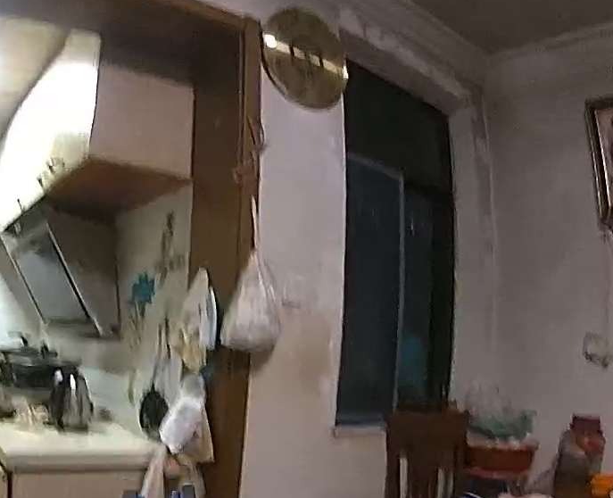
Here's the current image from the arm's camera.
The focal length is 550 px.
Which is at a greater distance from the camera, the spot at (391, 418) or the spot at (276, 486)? the spot at (391, 418)
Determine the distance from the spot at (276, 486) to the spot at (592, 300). 4.9 feet
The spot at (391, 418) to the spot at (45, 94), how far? 6.3 feet
